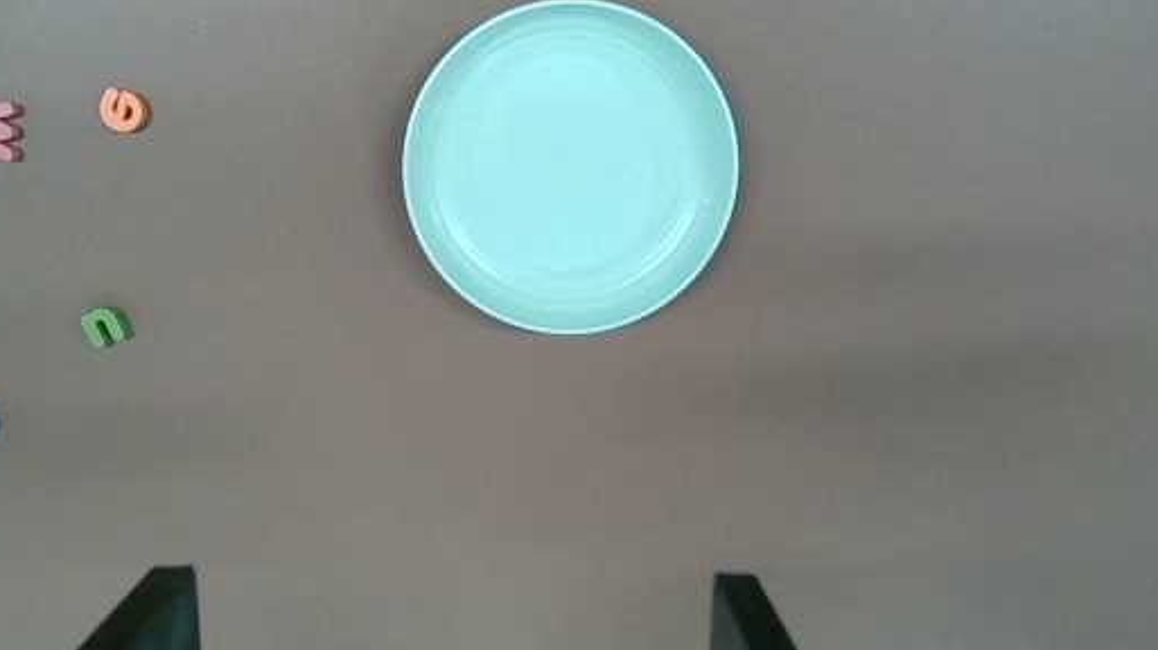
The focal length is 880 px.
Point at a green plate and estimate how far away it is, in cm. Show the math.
Pixel: (569, 165)
Edge pixels: (402, 167), (739, 167)
Size in the image = 739 - 402 = 337 px
True size ≈ 19.9 cm
Distance = focal length · true size / size in the image = 880 · 19.9 / 337 = 52.0 cm
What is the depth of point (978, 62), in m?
0.52
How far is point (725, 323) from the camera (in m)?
0.56
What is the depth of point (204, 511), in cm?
59.8
